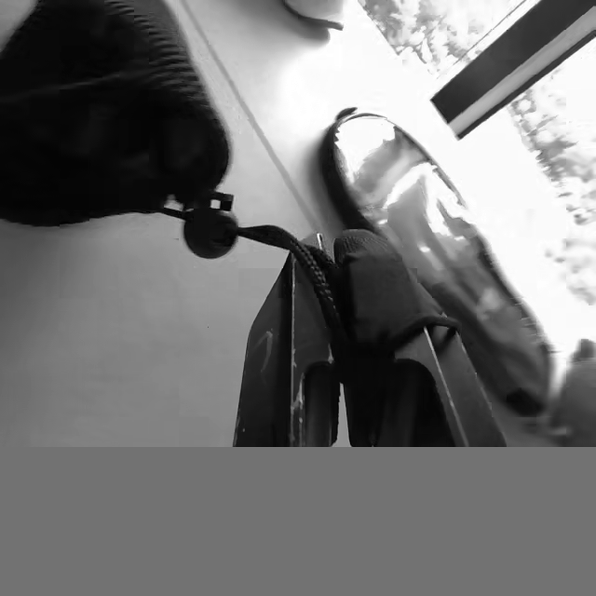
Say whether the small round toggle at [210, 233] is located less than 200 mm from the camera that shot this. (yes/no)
Yes
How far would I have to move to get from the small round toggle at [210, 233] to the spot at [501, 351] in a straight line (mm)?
277
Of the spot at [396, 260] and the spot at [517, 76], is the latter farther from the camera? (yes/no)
Yes
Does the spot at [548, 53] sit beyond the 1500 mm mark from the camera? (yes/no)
No
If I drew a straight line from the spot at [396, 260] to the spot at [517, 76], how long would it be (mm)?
756
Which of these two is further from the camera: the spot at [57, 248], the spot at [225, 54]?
spot at [225, 54]
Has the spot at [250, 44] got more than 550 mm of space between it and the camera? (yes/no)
No
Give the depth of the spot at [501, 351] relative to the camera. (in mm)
287
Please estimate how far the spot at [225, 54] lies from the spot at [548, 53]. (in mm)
636
